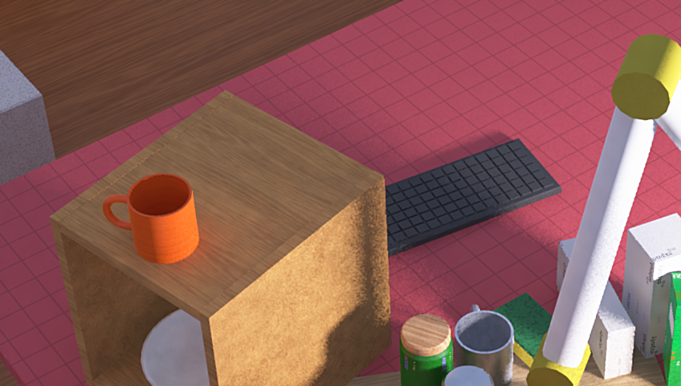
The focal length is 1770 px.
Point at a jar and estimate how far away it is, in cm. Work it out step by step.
Location: (425, 351)
Edges: (400, 350), (452, 350)
Apparent span = 452 - 400 = 52 px
Actual span ≈ 6.7 cm
Depth = focal length · actual span / apparent span = 1770 · 6.7 / 52 = 228.1 cm
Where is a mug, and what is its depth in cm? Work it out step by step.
Location: (486, 344)
Edges: (454, 344), (512, 346)
Apparent span = √((512 - 454)² + (346 - 344)²) = 58 px
Actual span ≈ 7.6 cm
Depth = focal length · actual span / apparent span = 1770 · 7.6 / 58 = 231.9 cm
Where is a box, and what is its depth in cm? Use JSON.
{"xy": [650, 279], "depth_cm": 230.8}
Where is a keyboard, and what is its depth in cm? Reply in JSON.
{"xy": [464, 195], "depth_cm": 264.0}
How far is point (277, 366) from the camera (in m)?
2.23
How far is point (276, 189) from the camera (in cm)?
222.8
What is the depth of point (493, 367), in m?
2.33
